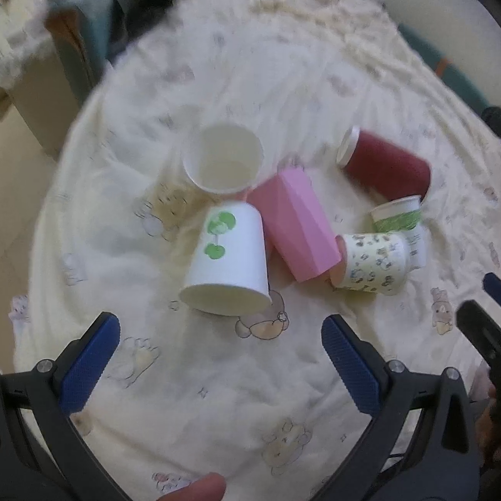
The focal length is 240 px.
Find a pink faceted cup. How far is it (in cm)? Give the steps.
Pixel: (296, 227)
Edge pixels: (271, 177), (323, 274)
Apparent size = √((323 - 271)² + (274 - 177)²) = 110 px
Actual size ≈ 9.4 cm
Depth = focal length × actual size / apparent size = 240 × 9.4 / 110 = 20.5 cm
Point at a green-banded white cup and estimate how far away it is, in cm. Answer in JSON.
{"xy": [400, 218], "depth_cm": 20.5}
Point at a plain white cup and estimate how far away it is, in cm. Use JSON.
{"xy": [223, 158], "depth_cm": 19.2}
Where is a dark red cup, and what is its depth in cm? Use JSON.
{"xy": [386, 166], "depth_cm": 22.6}
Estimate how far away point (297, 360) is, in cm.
19.5
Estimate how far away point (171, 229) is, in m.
0.235
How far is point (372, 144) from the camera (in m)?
0.228
